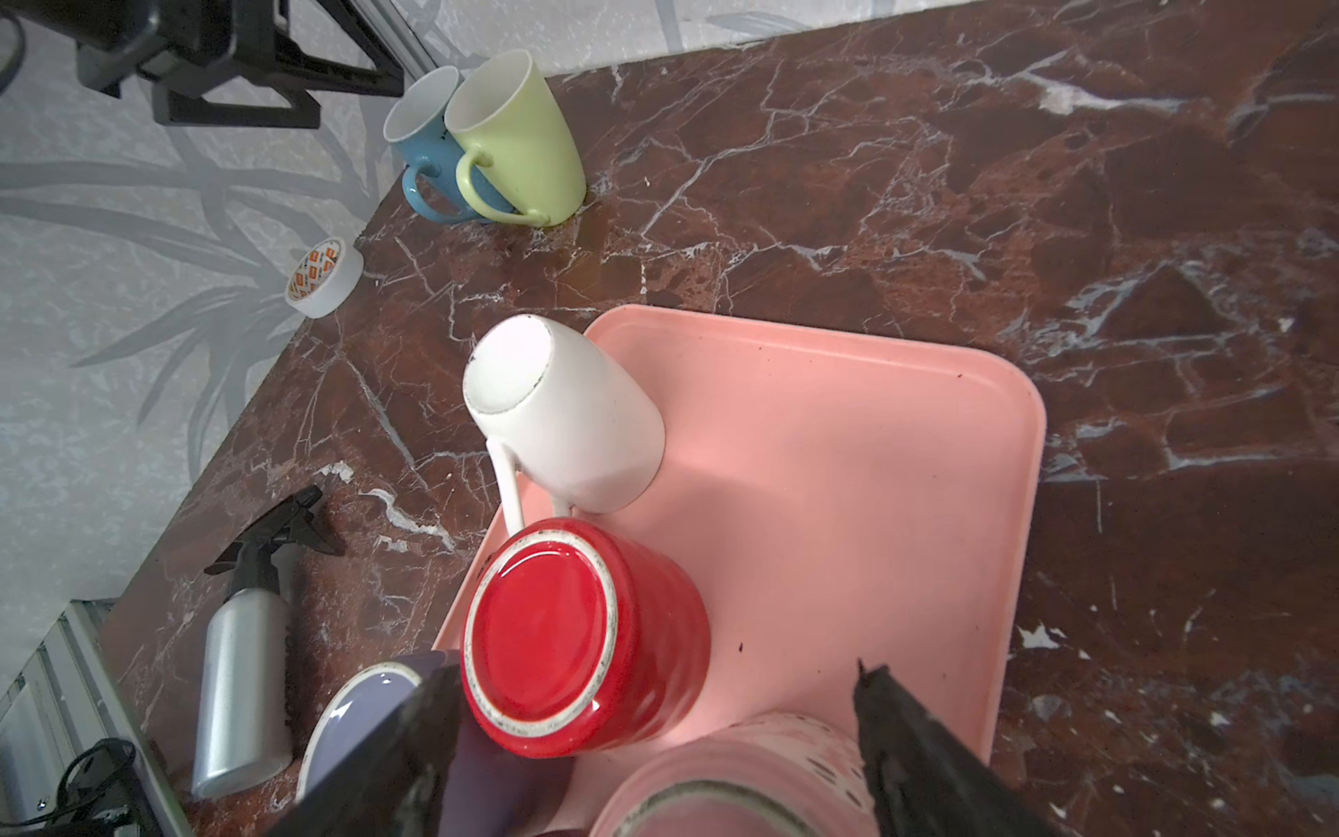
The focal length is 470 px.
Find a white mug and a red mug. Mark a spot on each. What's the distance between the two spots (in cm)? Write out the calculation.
White mug: pixel (565, 420), depth ≈ 22.3 cm
Red mug: pixel (551, 637), depth ≈ 18.1 cm
Gap across the image ≈ 7.8 cm
Depth gap = 22.3 − 18.1 = 4.2 cm
Straight-line distance = √(gap across the image² + depth gap²) = √(7.8² + 4.2²) = 8.9 cm
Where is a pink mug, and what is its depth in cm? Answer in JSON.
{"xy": [731, 775], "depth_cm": 11.3}
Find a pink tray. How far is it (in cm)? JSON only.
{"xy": [869, 434], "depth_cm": 24.7}
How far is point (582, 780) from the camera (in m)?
0.235
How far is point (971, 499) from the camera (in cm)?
21.7
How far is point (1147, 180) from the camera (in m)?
0.246
